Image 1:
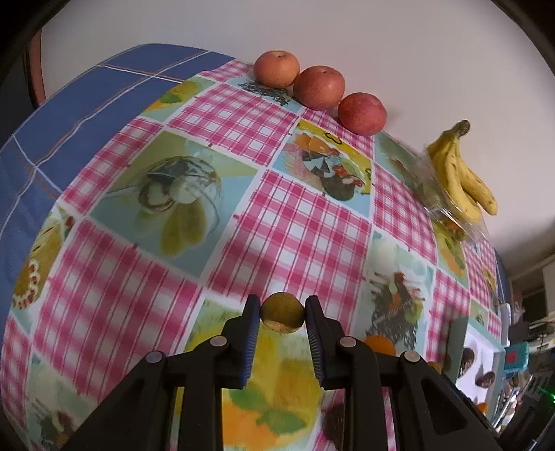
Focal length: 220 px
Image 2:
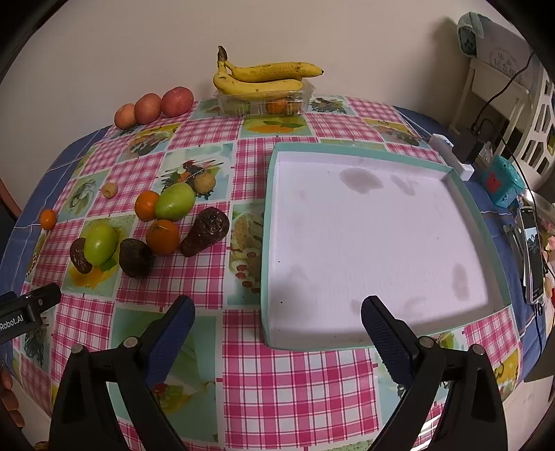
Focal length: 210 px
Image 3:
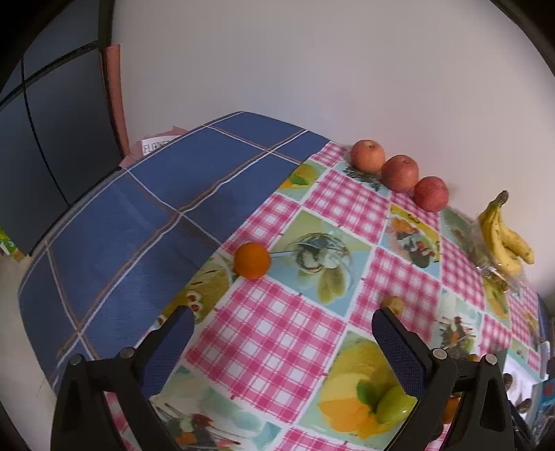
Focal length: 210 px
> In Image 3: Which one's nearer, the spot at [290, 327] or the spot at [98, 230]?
The spot at [290, 327] is nearer the lens.
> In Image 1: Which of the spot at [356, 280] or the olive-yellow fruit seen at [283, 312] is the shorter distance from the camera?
Going with the olive-yellow fruit seen at [283, 312].
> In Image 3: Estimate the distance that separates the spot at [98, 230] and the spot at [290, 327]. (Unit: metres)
roughly 0.304 metres
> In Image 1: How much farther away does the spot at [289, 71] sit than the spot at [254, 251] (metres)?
0.100 metres more distance.
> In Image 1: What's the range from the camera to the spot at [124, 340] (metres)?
The depth is 0.102 metres.
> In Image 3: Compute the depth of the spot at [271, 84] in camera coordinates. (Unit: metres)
Around 0.469 metres.
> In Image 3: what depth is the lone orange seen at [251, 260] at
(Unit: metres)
0.210 metres.
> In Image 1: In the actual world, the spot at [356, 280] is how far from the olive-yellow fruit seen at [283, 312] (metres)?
Roughly 0.104 metres.
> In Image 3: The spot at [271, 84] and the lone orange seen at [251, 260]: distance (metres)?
About 0.479 metres, straight-line.
